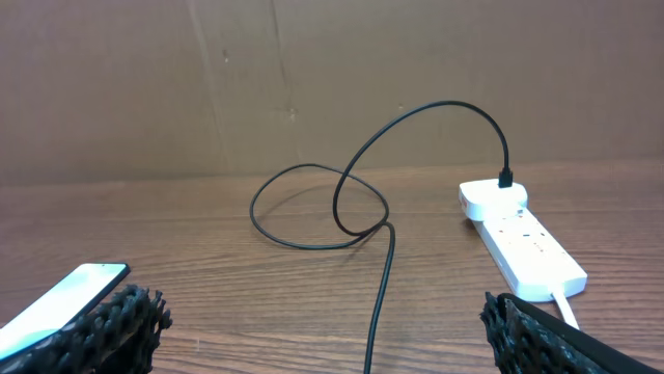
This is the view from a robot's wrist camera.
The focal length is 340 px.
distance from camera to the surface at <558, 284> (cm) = 30.2
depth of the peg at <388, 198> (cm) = not in this picture
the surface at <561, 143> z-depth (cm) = 56.1
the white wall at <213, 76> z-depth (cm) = no white wall visible
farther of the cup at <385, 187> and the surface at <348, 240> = not found
